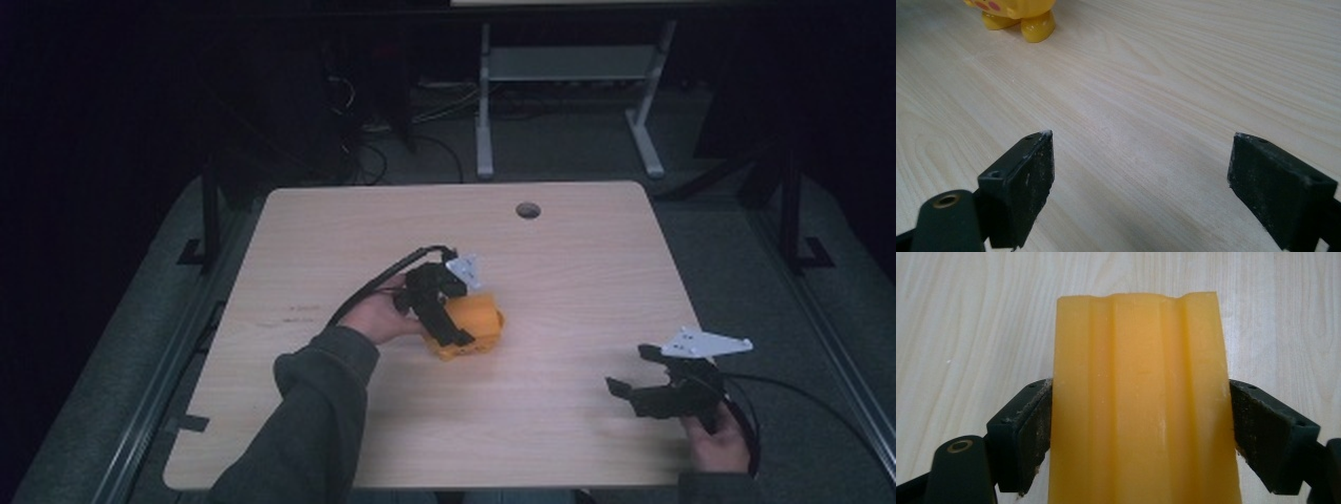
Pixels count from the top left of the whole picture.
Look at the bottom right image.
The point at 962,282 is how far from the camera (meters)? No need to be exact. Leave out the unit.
0.20
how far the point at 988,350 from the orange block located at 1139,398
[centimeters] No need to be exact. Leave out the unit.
16
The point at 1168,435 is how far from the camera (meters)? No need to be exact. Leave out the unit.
0.07
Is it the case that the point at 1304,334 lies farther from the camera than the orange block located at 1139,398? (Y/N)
Y
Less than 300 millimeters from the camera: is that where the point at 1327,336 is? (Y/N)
Y
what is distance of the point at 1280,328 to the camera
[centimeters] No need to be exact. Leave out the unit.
18
